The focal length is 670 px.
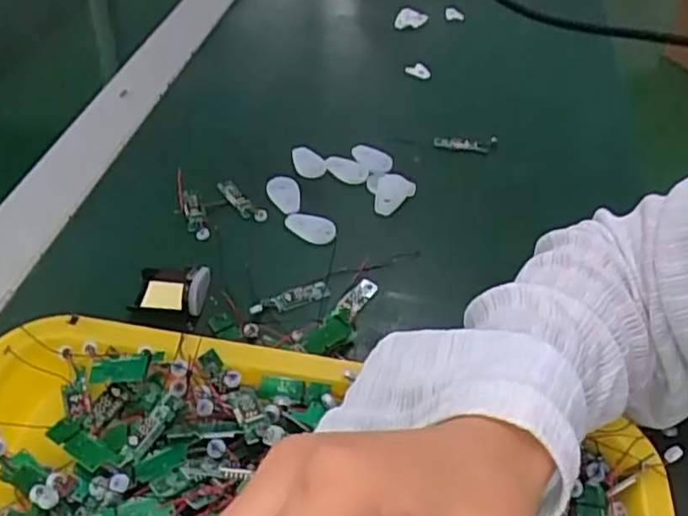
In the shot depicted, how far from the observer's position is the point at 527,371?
23.7 cm

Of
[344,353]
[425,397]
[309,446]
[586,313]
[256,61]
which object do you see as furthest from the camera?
[256,61]

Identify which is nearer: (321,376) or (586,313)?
(586,313)

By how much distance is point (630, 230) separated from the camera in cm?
33.6

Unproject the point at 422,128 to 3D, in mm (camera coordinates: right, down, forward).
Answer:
(93, -153, 789)

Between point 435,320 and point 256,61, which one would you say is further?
point 256,61

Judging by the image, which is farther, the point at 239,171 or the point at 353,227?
the point at 239,171

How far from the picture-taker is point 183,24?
0.642 meters

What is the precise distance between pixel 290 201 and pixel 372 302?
0.354 feet

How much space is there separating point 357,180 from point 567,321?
0.840 ft

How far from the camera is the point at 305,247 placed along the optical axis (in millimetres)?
454

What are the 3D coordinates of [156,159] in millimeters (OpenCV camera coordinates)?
(-139, -73, 508)

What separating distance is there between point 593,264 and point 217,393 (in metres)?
0.193

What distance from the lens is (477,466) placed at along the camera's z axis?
0.186m

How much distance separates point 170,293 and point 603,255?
254 millimetres

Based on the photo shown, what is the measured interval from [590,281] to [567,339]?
0.056 metres

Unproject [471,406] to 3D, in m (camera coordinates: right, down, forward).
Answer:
(0.042, 0.049, 0.219)

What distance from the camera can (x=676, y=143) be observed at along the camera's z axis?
132.1cm

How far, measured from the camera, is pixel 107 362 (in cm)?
33.6

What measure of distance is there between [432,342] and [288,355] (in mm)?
92

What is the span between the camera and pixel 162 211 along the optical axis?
470 millimetres

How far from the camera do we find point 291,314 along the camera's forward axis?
0.412m

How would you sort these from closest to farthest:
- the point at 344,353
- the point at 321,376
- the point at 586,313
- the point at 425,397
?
1. the point at 425,397
2. the point at 586,313
3. the point at 321,376
4. the point at 344,353
